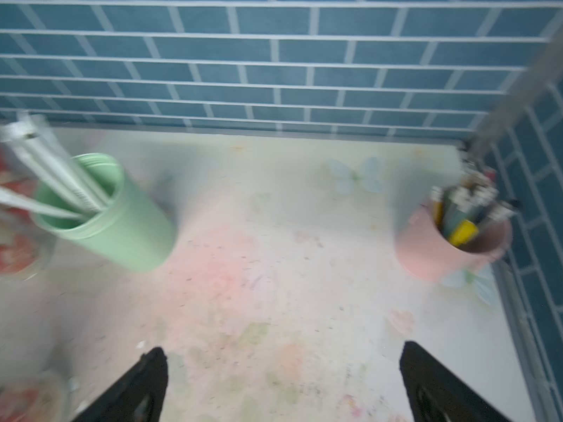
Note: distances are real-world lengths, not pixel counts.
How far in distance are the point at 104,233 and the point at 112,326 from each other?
0.526 feet

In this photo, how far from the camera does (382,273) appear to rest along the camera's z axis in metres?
0.396

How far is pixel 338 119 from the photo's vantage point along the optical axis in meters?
0.505

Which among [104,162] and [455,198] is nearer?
[455,198]

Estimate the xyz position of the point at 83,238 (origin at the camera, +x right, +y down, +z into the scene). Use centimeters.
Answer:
(-24.7, 3.2, 29.0)

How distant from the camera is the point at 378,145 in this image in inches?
20.96

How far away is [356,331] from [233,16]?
49.9 centimetres

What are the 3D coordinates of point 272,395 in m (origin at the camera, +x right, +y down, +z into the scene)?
(-0.013, 0.237, 0.319)

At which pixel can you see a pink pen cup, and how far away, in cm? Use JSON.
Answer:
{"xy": [449, 252], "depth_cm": 30.0}

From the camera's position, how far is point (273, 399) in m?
0.316

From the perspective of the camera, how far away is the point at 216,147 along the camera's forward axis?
532mm

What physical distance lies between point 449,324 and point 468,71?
376mm

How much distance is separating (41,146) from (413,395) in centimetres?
41.9

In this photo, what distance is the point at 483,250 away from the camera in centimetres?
30.3

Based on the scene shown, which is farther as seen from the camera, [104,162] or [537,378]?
[537,378]

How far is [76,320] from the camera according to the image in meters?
0.369

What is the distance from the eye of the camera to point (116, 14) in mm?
403

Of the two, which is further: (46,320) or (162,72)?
(162,72)
